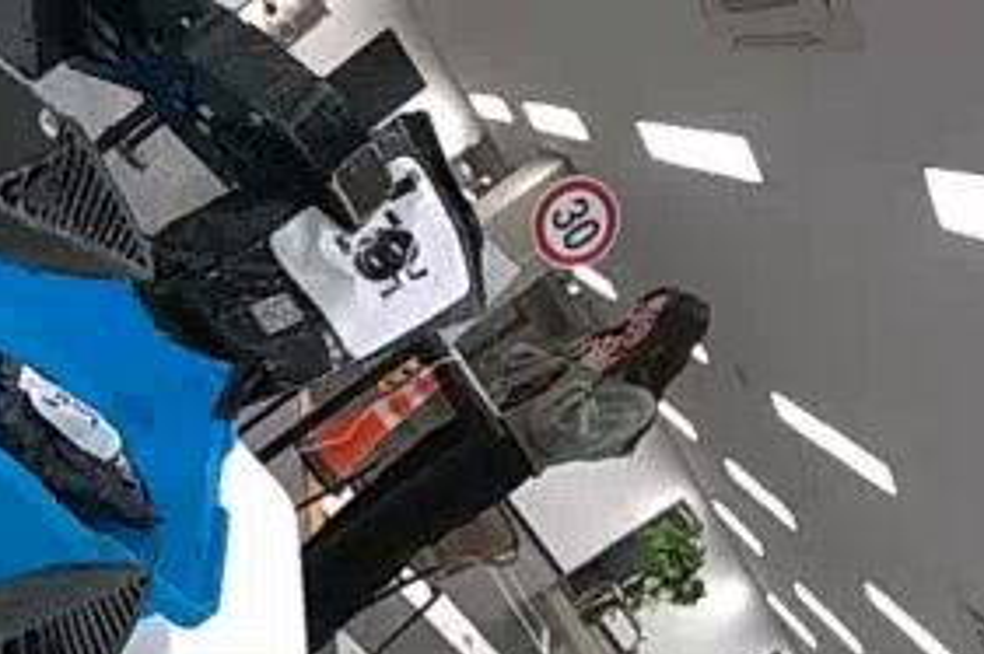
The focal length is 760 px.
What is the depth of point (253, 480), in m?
0.778
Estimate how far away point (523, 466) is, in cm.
206.0
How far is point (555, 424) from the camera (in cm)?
209.9
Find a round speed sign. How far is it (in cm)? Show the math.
Position in the image: (576, 225)
Endpoints: (576, 176), (576, 267)
Size in the image = 267 - 176 = 91 px
True size ≈ 42.3 cm
Distance = focal length · true size / size in the image = 760 · 42.3 / 91 = 353.3 cm
